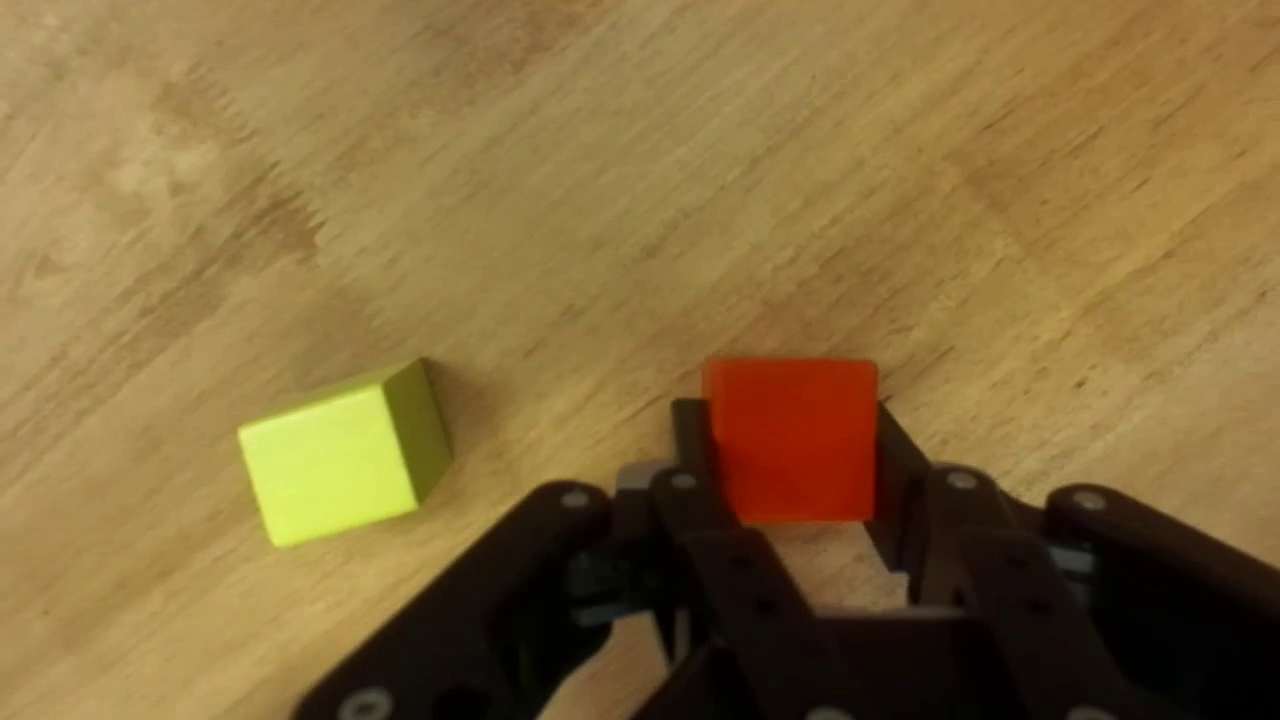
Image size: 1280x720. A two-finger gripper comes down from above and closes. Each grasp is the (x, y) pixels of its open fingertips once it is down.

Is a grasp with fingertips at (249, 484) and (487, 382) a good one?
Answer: Yes

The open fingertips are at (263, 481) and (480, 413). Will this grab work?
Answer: Yes

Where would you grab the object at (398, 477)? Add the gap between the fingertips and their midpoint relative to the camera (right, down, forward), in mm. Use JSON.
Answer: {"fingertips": [[232, 485], [509, 395]], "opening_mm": 73, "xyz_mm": [-67, 19, 178]}

